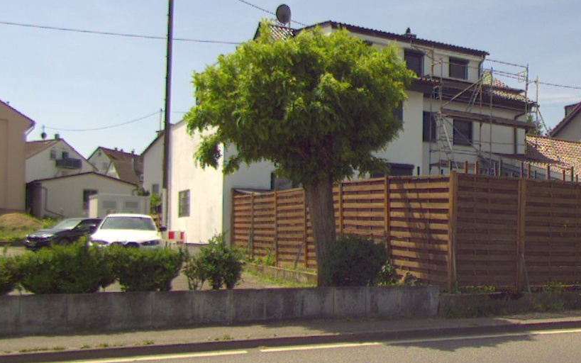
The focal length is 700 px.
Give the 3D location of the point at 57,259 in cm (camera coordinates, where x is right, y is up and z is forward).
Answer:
(-287, -97, 936)

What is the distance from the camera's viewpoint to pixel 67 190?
59478mm

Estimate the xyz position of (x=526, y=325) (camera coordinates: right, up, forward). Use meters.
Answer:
(3.35, -1.96, 9.49)

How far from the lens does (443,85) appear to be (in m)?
29.2

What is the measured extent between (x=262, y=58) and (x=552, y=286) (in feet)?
19.2

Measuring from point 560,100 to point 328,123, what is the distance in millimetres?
39100

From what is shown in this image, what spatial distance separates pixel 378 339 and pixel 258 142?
4.07 metres

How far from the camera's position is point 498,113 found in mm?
29018

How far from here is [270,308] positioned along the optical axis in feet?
32.6

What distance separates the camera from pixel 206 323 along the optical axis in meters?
9.26

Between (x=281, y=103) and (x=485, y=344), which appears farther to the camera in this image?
(x=281, y=103)

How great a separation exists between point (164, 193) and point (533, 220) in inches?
732

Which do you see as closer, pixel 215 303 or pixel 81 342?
pixel 81 342

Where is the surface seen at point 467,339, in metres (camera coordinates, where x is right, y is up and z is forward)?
(2.21, -1.89, 8.44)

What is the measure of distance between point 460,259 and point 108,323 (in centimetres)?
523

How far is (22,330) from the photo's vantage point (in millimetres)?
8791

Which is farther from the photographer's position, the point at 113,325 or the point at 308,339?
the point at 113,325

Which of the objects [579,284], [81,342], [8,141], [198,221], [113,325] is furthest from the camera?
[8,141]

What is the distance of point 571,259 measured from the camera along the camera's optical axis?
11.7 metres

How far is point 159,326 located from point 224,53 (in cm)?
406

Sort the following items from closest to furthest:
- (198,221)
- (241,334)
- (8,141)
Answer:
(241,334) < (198,221) < (8,141)

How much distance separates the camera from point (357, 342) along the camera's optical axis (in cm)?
839

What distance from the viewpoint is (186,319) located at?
959 cm
